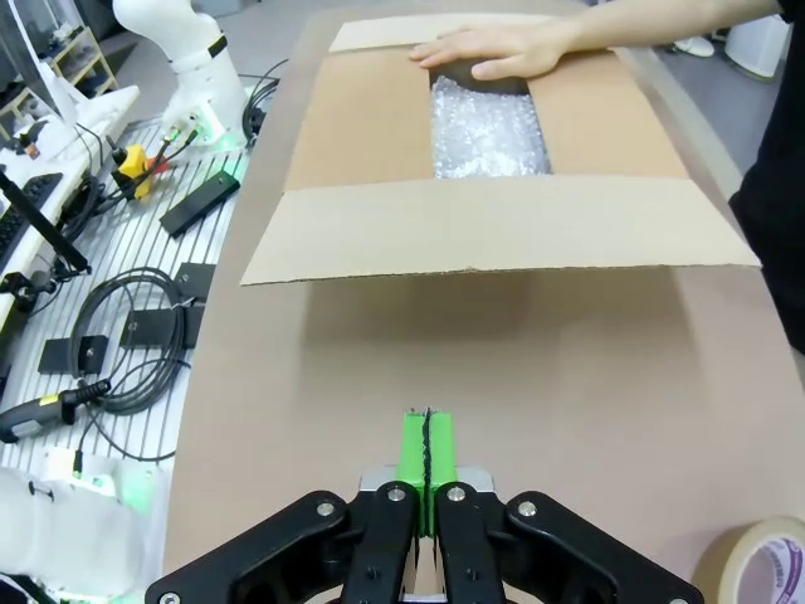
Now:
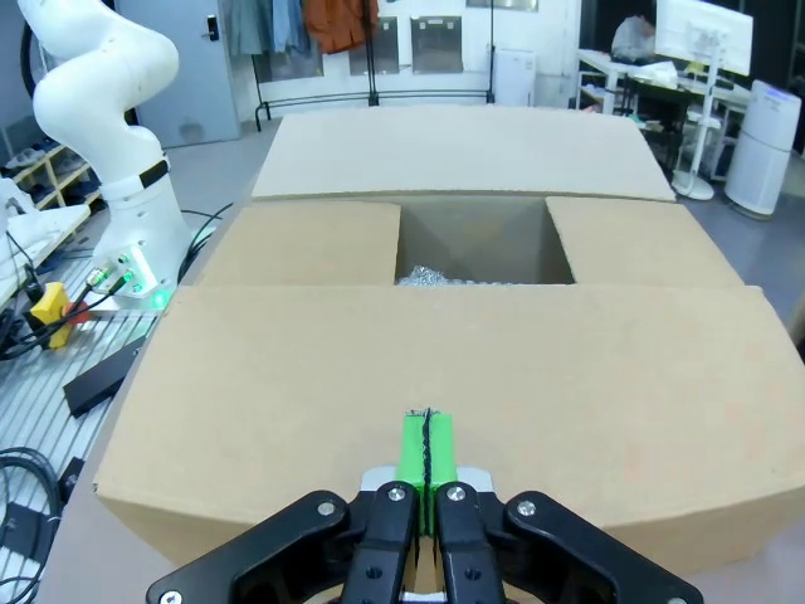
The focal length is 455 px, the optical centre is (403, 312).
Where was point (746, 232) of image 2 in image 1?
[744, 90]
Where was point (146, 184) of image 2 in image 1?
[213, 55]
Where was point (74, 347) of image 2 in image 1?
[158, 192]
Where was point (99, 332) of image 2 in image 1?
[179, 176]
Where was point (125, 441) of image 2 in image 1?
[297, 170]
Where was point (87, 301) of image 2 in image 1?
[166, 154]
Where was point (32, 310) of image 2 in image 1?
[119, 169]
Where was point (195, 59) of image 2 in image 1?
out of view
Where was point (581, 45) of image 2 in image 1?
out of view
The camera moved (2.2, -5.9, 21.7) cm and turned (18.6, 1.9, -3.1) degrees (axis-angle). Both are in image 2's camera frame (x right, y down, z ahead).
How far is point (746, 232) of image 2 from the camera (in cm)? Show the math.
In image 1: (744, 90)
Lens distortion: too large to triangulate
Depth by eye ≈ 220.3 cm
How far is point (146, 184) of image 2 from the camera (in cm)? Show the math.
In image 1: (213, 55)
Lens distortion: too large to triangulate
Depth by eye ≈ 57.9 cm
